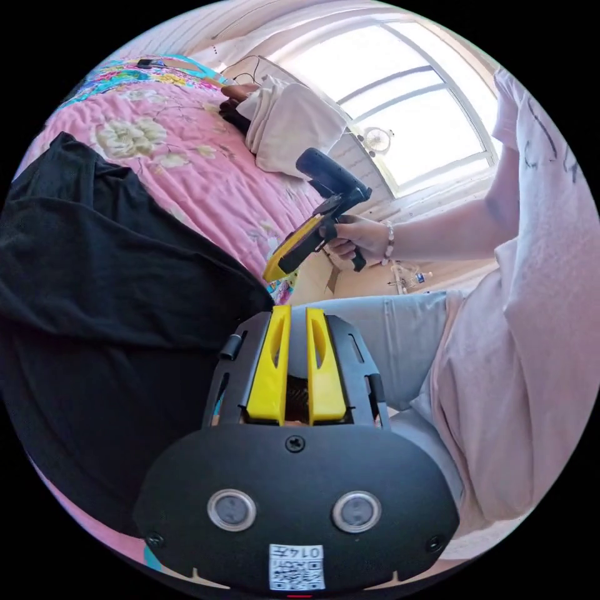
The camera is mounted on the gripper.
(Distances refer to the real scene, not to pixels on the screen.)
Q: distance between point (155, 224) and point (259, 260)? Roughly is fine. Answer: The segment joining point (155, 224) and point (259, 260) has a length of 25 cm.
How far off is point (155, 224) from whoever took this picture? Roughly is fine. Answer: The distance from the camera to point (155, 224) is 23 cm.
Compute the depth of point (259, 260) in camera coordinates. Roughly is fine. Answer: Point (259, 260) sits 42 cm from the camera.
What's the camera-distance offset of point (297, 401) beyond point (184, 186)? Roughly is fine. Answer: With point (184, 186) set to zero depth, point (297, 401) sits at 21 cm.
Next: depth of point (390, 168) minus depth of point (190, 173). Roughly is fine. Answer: The range offset of point (390, 168) beyond point (190, 173) is 133 cm.
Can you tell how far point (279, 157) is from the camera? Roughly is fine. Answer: The camera's distance to point (279, 157) comes out to 53 cm.
